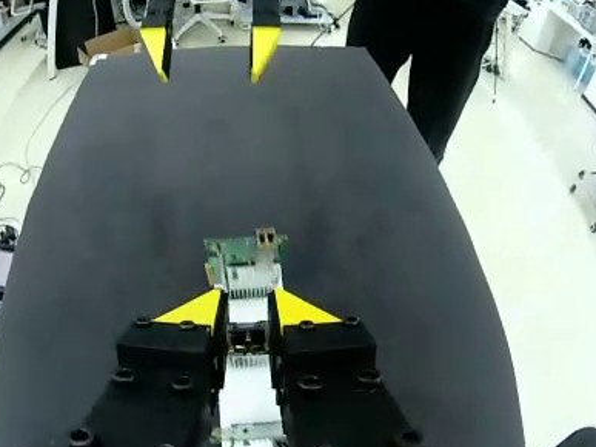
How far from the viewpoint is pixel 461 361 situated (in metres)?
0.347

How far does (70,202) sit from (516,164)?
2.238 metres

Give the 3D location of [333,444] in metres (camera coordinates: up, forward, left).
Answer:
(-0.046, 0.056, -0.009)

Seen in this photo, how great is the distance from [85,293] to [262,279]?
0.233m

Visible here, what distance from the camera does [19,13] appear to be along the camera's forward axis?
1800 millimetres

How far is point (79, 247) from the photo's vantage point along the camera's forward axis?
36.8 cm

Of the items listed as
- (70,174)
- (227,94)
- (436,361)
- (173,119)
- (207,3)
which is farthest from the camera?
(207,3)

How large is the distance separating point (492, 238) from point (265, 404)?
149.8 centimetres

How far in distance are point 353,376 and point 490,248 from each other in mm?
1606

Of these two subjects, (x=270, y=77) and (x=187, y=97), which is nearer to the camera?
(x=187, y=97)

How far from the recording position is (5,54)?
1.850 metres

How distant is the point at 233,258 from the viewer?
0.874 feet

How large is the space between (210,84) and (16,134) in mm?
1779

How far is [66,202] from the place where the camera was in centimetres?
39.9

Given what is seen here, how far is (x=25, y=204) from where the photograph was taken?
1.189 metres

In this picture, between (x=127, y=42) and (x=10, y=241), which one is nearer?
(x=10, y=241)

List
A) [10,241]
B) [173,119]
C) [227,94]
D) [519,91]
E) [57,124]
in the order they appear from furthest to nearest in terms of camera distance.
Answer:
[519,91] > [57,124] > [10,241] > [227,94] > [173,119]

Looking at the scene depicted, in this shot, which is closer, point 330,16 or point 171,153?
point 171,153

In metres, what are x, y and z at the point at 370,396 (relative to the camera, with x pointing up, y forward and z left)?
(-0.043, 0.070, -0.018)

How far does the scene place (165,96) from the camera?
21.30 inches

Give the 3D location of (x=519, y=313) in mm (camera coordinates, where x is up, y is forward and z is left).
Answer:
(-455, 1219, -1033)

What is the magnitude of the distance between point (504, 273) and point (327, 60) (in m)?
1.296

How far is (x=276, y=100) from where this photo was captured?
22.08 inches
